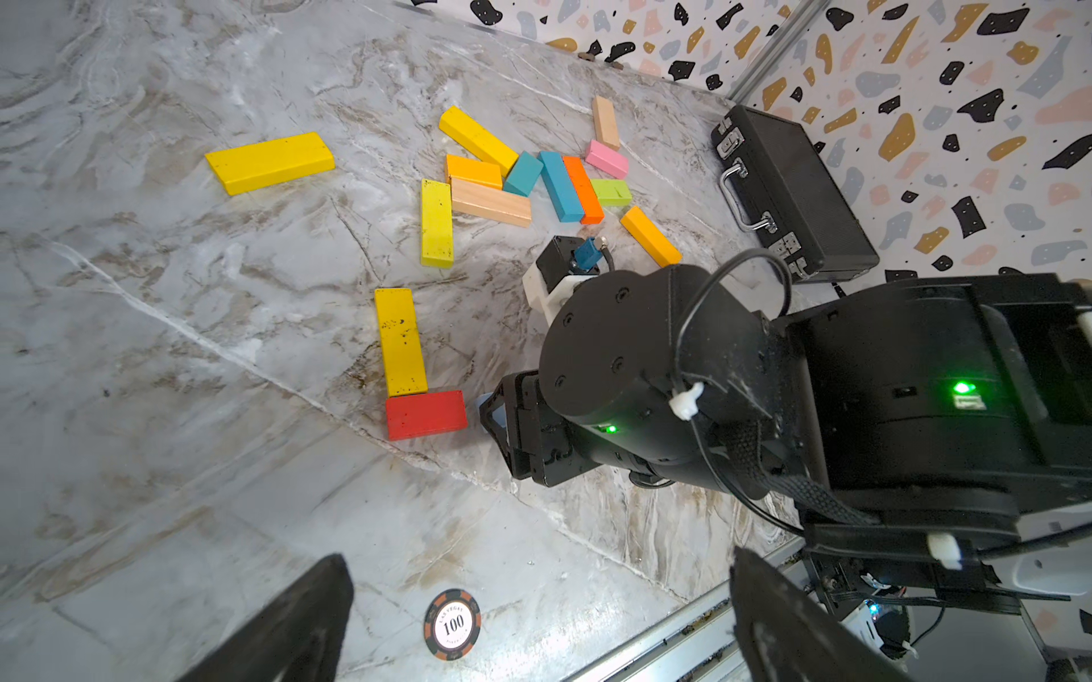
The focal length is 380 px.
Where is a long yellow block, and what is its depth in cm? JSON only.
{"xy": [460, 126], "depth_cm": 43.0}
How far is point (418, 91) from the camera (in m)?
0.442
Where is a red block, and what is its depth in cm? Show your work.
Position in the image: (422, 413)
Edges: (387, 419), (464, 407)
Apparent span = √((464 − 387)² + (419 − 407)²) = 78 px
Physical span ≈ 5.9 cm
Depth = focal length × physical span / apparent span = 380 × 5.9 / 78 = 28.7 cm
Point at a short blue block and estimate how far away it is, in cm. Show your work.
Position in the image: (555, 174)
Edges: (546, 151), (574, 221)
Apparent span = √((574 − 546)² + (221 − 151)²) = 75 px
Physical span ≈ 9.3 cm
Depth = focal length × physical span / apparent span = 380 × 9.3 / 75 = 47.1 cm
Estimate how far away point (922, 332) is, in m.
0.131
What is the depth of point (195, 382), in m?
0.261
